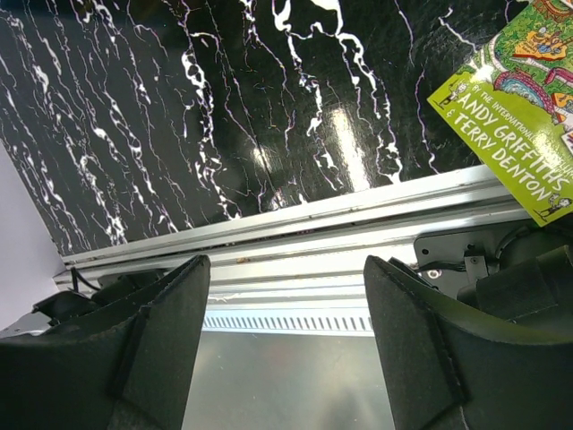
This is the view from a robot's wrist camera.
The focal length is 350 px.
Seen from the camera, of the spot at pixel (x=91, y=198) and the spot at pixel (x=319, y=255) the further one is the spot at pixel (x=91, y=198).
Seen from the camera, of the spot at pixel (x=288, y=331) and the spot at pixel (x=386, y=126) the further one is the spot at pixel (x=288, y=331).
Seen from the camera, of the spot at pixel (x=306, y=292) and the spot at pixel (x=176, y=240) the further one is the spot at pixel (x=176, y=240).
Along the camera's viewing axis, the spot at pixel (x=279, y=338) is 492 millimetres out.
